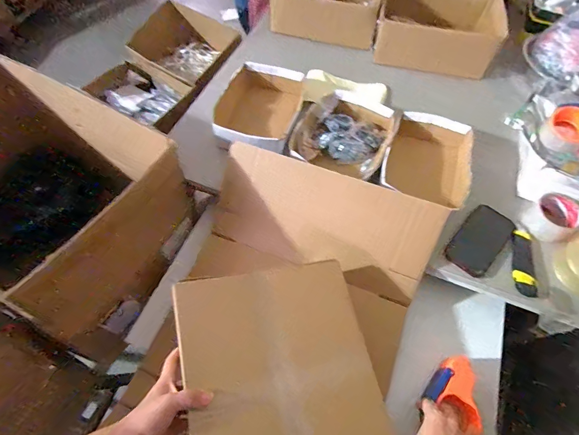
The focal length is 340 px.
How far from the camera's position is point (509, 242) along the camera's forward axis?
0.70 metres

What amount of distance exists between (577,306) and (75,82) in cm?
139.3

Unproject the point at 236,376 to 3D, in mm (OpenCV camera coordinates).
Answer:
(-78, 233, 503)

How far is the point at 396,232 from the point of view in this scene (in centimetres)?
66.4

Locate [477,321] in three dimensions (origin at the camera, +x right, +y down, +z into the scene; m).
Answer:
(0.384, 0.211, 0.701)

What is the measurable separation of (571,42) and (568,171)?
466 millimetres

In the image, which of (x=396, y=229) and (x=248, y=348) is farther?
(x=396, y=229)

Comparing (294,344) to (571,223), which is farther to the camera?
(571,223)

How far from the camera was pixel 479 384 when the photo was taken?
65.1 cm

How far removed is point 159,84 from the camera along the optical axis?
1.21m

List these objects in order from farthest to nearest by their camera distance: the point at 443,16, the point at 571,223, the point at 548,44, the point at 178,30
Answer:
the point at 178,30 > the point at 443,16 > the point at 548,44 > the point at 571,223

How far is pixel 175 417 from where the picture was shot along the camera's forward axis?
0.43 meters

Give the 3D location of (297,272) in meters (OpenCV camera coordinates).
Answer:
(0.013, 0.091, 0.572)

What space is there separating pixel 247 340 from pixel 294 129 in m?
0.47

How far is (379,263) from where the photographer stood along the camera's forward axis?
2.227 ft

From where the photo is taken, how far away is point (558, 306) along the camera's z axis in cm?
64.2

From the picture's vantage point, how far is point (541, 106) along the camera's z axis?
76.7cm

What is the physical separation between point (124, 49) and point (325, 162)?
879 mm

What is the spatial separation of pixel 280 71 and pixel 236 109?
159 mm

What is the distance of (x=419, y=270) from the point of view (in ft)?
2.14

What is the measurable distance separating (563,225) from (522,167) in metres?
0.14

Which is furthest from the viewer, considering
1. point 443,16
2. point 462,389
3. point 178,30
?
point 178,30

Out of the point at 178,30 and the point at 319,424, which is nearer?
the point at 319,424
